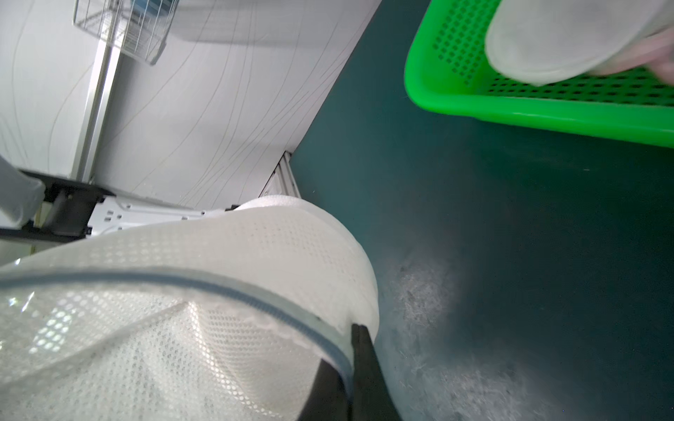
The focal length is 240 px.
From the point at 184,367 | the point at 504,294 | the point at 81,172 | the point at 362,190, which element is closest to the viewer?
the point at 184,367

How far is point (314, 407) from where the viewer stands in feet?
0.189

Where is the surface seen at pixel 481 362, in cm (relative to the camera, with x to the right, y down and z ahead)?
(12.8, 13.9, 22.3)

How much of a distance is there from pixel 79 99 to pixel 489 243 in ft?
2.387

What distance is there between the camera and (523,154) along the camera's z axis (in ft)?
0.809

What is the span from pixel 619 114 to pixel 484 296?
170 mm

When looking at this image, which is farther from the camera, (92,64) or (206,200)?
(206,200)

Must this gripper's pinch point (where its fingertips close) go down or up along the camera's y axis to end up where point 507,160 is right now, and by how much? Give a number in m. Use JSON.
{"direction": "up", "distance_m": 0.095}

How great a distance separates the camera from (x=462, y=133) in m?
0.304

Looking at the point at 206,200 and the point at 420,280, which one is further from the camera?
the point at 206,200

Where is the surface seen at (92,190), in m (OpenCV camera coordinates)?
(-0.368, -0.020, 0.342)

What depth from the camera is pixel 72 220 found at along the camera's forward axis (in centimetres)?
32.6

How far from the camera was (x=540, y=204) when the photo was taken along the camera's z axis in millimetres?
225

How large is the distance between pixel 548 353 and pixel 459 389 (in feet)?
0.282

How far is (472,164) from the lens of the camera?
0.284m

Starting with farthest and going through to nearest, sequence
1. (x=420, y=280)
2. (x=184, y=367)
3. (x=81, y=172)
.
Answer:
(x=81, y=172)
(x=420, y=280)
(x=184, y=367)

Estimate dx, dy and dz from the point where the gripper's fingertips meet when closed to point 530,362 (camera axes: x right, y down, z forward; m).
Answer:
(0.155, 0.074, 0.104)

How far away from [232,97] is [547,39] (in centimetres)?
57.5

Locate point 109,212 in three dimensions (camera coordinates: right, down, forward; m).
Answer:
(-0.345, 0.011, 0.345)

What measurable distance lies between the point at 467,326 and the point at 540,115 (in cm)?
18.9

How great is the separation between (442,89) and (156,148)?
0.634 metres

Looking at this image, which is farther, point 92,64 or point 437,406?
point 92,64

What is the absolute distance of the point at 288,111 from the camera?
0.621 meters

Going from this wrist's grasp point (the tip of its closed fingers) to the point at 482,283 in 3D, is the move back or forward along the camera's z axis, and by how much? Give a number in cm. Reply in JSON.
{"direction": "forward", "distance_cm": 14.7}

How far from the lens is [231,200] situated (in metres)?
0.716

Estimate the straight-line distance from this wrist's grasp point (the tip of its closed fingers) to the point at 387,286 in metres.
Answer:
0.241

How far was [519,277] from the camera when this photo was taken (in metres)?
0.221
